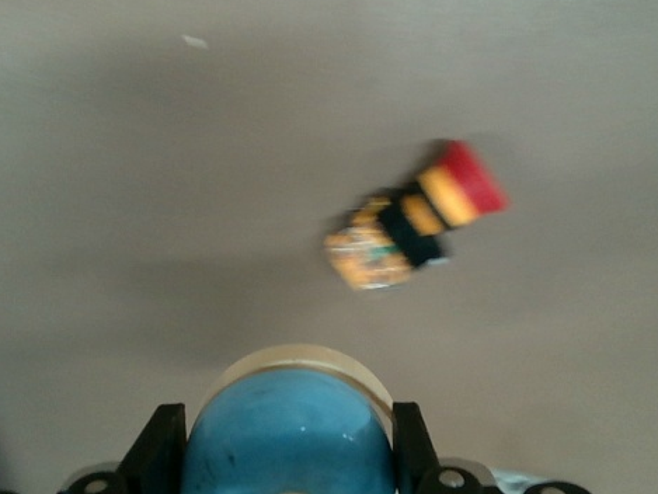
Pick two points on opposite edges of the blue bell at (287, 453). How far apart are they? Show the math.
True size ~ 5.3 cm
Edges: (185, 453), (393, 453)
Size in the image = 393 - 185 = 208 px
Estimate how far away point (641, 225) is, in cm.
26.7
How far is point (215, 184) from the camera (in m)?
0.26
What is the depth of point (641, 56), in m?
0.24
